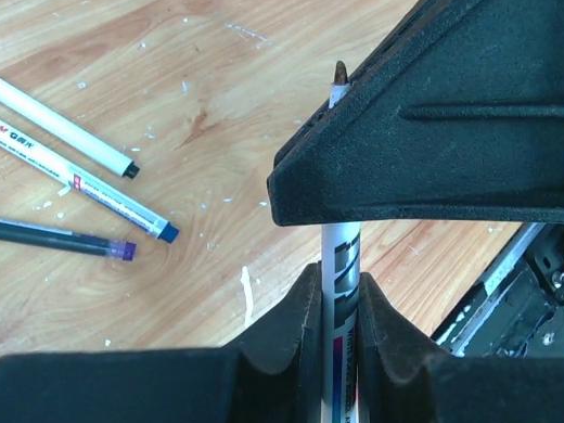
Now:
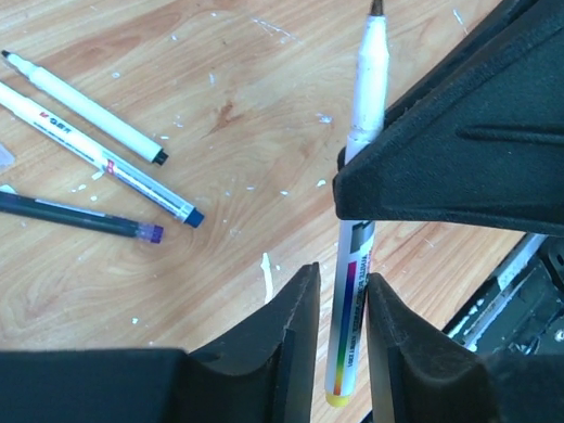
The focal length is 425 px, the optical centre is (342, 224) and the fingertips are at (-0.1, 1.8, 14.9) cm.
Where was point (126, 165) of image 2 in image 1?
[94, 180]
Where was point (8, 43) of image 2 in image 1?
out of view
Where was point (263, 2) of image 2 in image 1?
[237, 6]
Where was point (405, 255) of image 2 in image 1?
[389, 263]
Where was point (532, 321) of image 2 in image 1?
[519, 325]
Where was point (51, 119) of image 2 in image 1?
[11, 134]
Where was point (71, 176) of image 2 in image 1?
[34, 193]
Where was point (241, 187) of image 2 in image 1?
[218, 198]
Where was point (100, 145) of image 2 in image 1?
[65, 160]
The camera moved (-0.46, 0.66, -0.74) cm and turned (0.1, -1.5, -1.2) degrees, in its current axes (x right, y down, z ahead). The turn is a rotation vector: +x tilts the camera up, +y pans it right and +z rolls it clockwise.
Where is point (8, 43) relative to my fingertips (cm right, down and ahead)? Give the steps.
Same point in image 1: out of view, so can't triangulate
Depth ≈ 20.5 cm
Right of the camera ≈ -16.4 cm
Down from the camera ≈ -8.8 cm
Offset = (right, down, depth) - fingertips = (-16.4, -8.8, 20.5) - (-0.1, 1.8, 14.9) = (-16.3, -10.6, 5.6) cm
Between the fingers? no
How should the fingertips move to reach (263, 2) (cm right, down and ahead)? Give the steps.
Same point in image 1: (237, 6)
Lens distortion: small
With the camera's turn undone = (237, 6) rotated by (-0.1, 1.5, 1.2) degrees = (253, 6)
Disparity in x = 253 - 263 = -10 px
Pixels from centre = 253 - 342 = -89 px
Depth = (focal length × move right - pixels from centre × move ahead) / disparity = (425 × (-0.46) - (-89) × (-0.74)) / (-10) = (-195.5 - 65.86) / (-10) = -261.36 / (-10) = 26.1 cm
Right of the camera ≈ -5.0 cm
Down from the camera ≈ -13.7 cm
Offset = (right, down, depth) - fingertips = (-5.0, -13.7, 26.1) - (-0.1, 1.8, 14.9) = (-4.9, -15.5, 11.2) cm
Between the fingers? no
